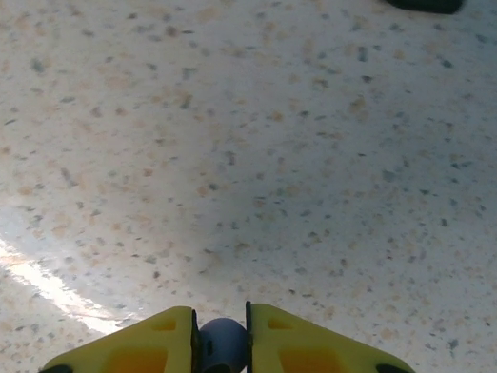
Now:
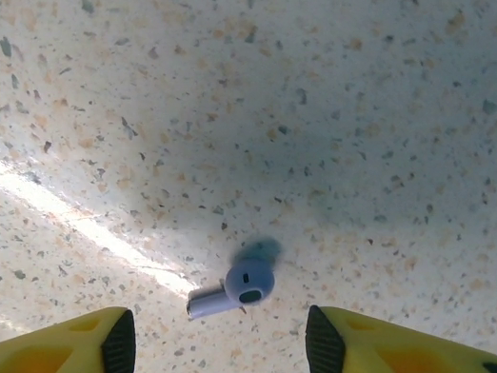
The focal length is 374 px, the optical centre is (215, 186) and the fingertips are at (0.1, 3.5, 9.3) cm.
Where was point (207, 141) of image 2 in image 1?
[142, 194]
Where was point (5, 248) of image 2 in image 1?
out of view
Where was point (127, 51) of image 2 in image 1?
[71, 109]
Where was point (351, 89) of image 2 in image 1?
[273, 154]
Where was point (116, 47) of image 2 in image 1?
[62, 104]
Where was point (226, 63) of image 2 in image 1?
[162, 125]
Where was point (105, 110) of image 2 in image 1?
[46, 160]
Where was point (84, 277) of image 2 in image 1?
[11, 324]
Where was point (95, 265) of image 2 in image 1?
[25, 312]
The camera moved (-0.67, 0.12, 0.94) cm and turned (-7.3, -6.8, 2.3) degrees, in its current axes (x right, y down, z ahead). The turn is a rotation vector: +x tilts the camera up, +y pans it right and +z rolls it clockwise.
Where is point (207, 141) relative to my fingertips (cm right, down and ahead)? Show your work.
In image 1: (142, 194)
Lens distortion: small
Without the rotation = (142, 194) rotated by (7.3, 6.8, -2.3) degrees = (186, 148)
Disparity in x = 186 - 207 = -21 px
Pixels from centre = 186 - 215 = -29 px
Depth = (focal length × move right - pixels from centre × move ahead) / disparity = (374 × (-0.67) - (-29) × 0.94) / (-21) = (-250.58 - (-27.26)) / (-21) = -223.32 / (-21) = 10.6 cm
Right of the camera = (x - centre x) × depth / focal length = (207 - 215) × 10.6 / 374 = -0.2 cm
Down from the camera = (y - centre y) × depth / focal length = (141 - 186) × 10.6 / 374 = -1.3 cm
Offset = (right, down, depth) - fingertips = (-0.2, -1.3, 10.6) - (0.1, 3.5, 9.3) = (-0.3, -4.8, 1.3) cm
Would the fingertips close on that exact spot? no
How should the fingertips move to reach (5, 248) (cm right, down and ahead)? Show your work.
In image 1: out of view, so can't triangulate
Depth by eye ≈ 12.5 cm
Right of the camera = (x - centre x) × depth / focal length = (5 - 215) × 12.5 / 374 = -7.0 cm
Down from the camera = (y - centre y) × depth / focal length = (248 - 186) × 12.5 / 374 = 2.1 cm
Offset = (right, down, depth) - fingertips = (-7.0, 2.1, 12.5) - (0.1, 3.5, 9.3) = (-7.1, -1.4, 3.2) cm
Would the fingertips close on that exact spot? no
